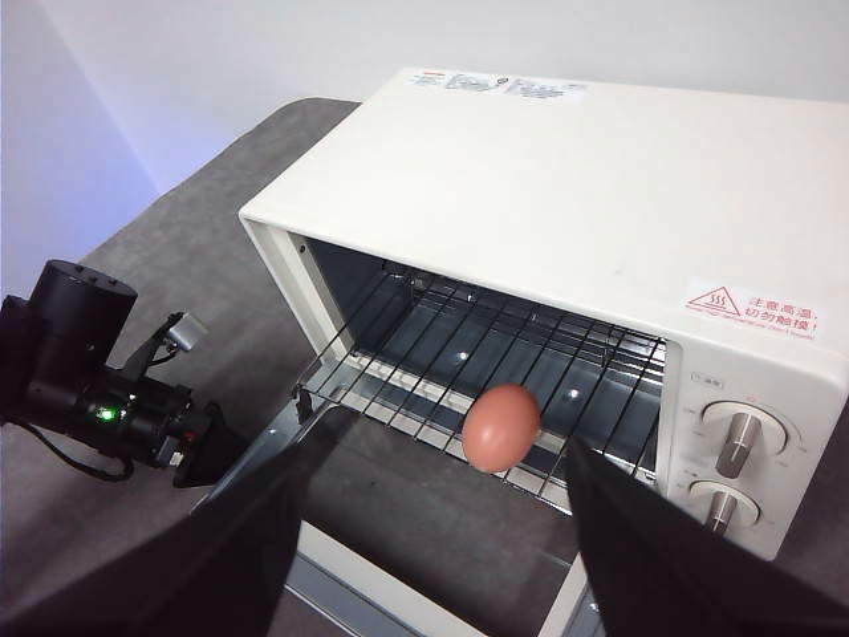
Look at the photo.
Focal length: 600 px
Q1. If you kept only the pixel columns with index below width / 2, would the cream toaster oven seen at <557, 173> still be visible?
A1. no

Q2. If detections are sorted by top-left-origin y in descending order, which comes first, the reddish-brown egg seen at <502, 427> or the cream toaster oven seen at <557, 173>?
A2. the reddish-brown egg

